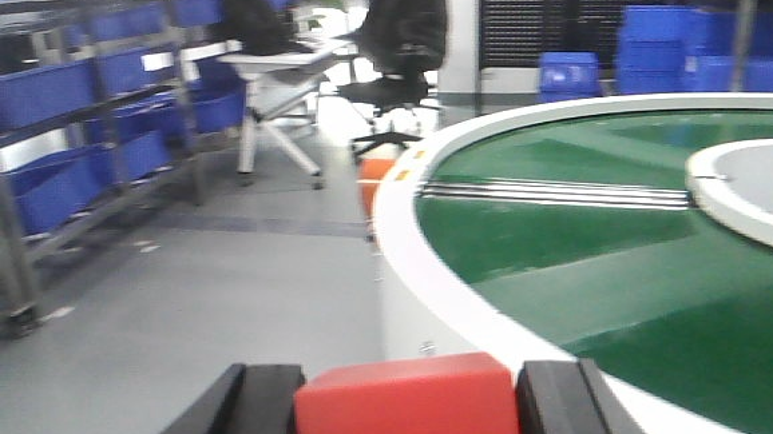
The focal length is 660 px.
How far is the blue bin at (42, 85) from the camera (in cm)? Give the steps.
Real size ~ 18.0 cm
Endpoints: (38, 67), (50, 116)
Size in pixels = sqrt((50 - 38)**2 + (116 - 67)**2) = 50 px
Depth = focal length * real size / size in pixels = 660 * 18.0 / 50 = 237.6 cm
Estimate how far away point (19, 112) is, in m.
2.278
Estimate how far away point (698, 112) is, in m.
1.863
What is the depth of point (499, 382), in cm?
10.2
